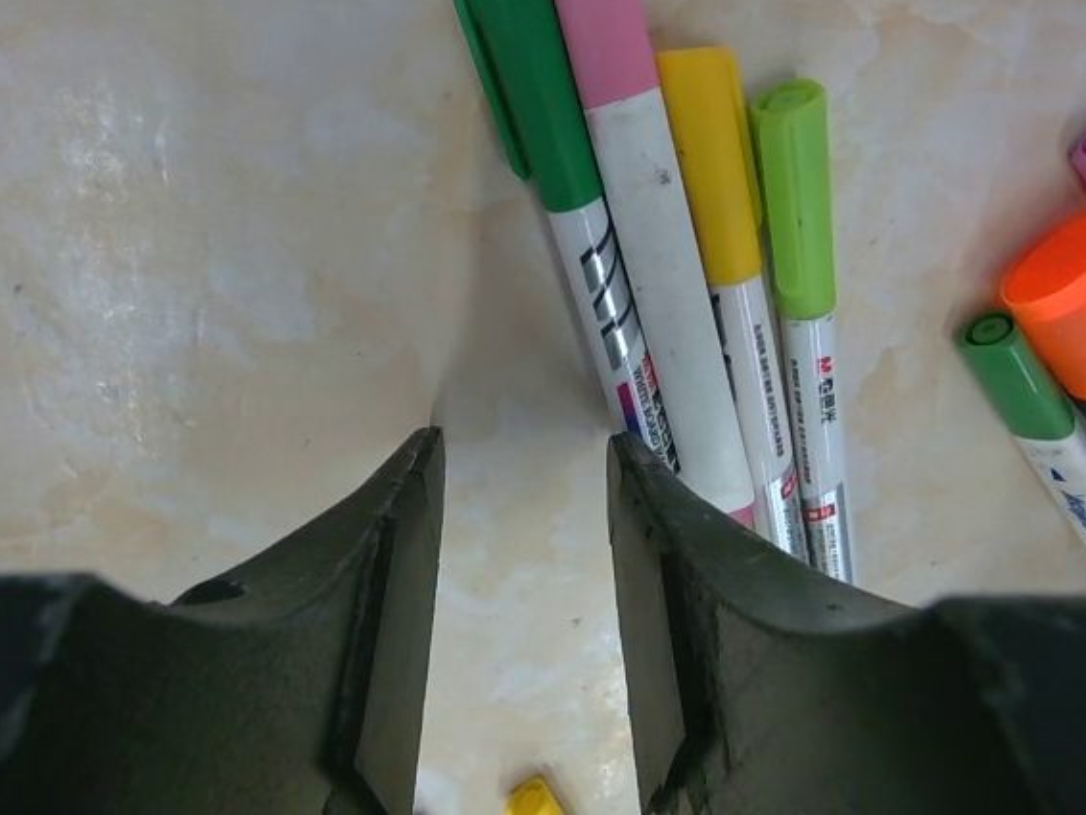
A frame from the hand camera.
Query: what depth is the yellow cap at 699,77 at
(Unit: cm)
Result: 11.9 cm.
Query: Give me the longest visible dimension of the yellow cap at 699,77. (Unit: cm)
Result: 4.0 cm.
